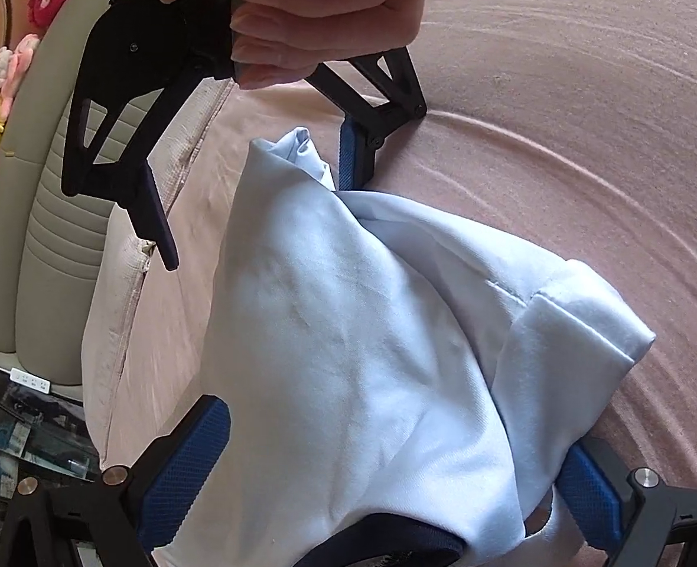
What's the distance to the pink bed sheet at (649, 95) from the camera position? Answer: 8.0 cm
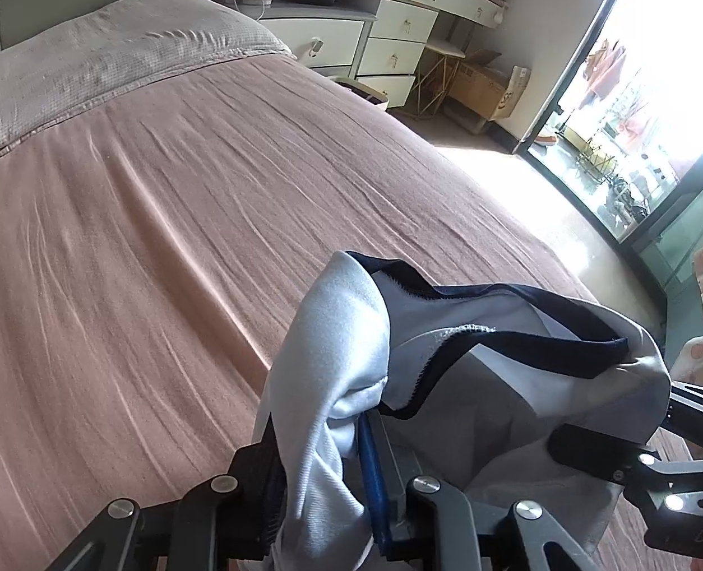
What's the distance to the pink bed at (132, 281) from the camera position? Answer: 21.1 cm
